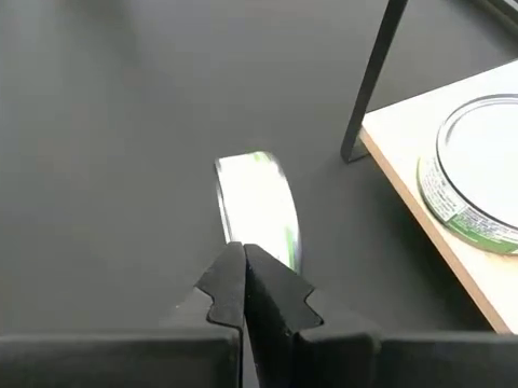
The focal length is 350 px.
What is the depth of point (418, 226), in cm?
24.6
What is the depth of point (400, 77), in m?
0.310
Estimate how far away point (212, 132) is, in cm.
30.3
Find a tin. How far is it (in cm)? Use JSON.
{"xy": [487, 168], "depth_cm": 17.8}
